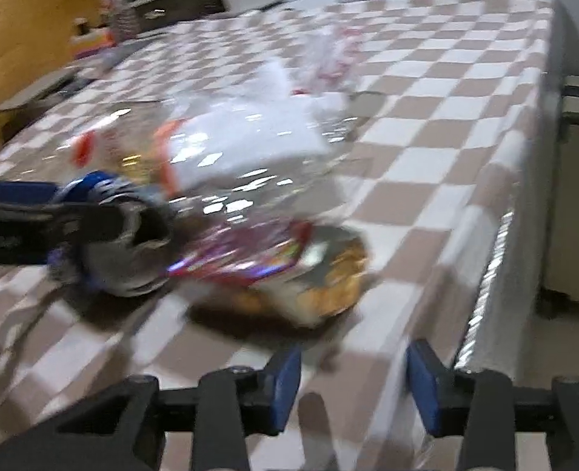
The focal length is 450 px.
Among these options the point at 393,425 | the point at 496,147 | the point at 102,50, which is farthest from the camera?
the point at 102,50

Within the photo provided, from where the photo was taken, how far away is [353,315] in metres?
0.197

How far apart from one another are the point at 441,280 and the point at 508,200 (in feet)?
0.217

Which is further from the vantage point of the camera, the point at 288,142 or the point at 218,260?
the point at 288,142

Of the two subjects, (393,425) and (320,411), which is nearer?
(393,425)

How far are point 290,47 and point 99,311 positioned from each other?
1.441 ft

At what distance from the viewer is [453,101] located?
32.8cm

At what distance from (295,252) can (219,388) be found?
102mm

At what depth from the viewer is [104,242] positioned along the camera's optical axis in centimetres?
21.7

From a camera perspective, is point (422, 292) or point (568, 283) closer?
point (422, 292)

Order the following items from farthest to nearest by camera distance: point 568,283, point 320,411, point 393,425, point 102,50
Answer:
point 102,50, point 568,283, point 320,411, point 393,425

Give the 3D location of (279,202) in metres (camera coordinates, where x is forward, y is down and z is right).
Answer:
(0.250, -0.018, -0.005)

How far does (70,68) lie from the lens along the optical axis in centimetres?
102.5

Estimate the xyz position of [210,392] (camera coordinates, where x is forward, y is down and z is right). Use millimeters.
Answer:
(88, 32, -17)

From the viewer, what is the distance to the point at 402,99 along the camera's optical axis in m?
0.352

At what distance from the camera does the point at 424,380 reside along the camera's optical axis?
0.341ft

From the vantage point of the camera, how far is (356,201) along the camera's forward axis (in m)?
0.261

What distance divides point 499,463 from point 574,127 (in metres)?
0.792

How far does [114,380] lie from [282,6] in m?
0.861

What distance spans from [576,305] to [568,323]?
0.062m

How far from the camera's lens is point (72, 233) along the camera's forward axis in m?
0.191

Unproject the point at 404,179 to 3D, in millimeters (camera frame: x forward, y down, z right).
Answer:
(265, -34, 69)

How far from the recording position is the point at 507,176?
0.222m
